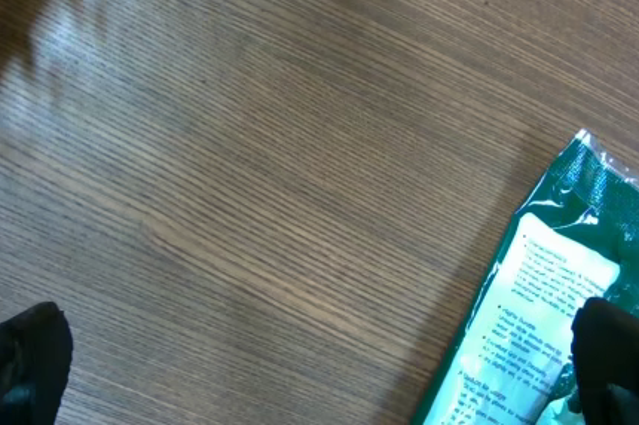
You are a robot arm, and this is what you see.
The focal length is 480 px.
How far forward along the gripper's pointing direction does the packet sit relative to the gripper's fingertips? Answer in centimeters.
Answer:
11.4 centimeters
What's the horizontal offset of the packet from the tool tip in this view? Answer in centimeters.
Answer:
13.2 centimeters to the right
